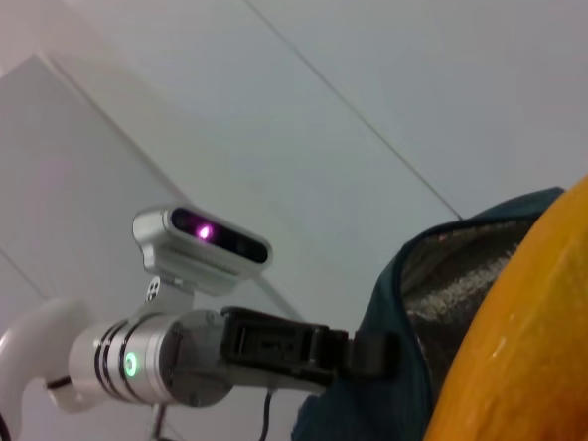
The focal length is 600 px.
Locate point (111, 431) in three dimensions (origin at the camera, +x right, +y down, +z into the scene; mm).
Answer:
(-368, 427, 1231)

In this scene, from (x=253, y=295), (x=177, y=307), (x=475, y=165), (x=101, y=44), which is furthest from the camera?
(x=253, y=295)

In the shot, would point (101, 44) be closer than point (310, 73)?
No

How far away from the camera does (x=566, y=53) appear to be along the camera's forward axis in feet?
1.305

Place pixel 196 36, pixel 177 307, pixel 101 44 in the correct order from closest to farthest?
1. pixel 177 307
2. pixel 196 36
3. pixel 101 44

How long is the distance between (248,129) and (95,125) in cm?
62.7

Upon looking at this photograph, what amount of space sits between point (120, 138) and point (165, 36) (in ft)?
1.840

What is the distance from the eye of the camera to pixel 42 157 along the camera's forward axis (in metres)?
1.280

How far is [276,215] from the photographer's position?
939mm

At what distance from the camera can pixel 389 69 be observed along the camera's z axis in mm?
526

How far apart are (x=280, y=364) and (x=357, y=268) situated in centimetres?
62.1

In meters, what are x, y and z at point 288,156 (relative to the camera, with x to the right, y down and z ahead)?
(-0.007, -0.083, 0.772)

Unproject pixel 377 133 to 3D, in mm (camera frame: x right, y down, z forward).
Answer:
(84, -87, 603)

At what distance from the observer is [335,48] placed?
55.8 centimetres

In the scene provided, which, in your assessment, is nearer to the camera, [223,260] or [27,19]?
[223,260]

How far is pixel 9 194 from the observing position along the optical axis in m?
1.262

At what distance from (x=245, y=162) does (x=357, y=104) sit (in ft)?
1.038

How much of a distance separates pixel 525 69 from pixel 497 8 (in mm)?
49

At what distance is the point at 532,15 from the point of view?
15.59 inches

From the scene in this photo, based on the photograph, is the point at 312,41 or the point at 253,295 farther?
the point at 253,295

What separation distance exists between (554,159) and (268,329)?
31.7cm

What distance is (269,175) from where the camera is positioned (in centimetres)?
85.2

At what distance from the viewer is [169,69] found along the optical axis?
84.2cm
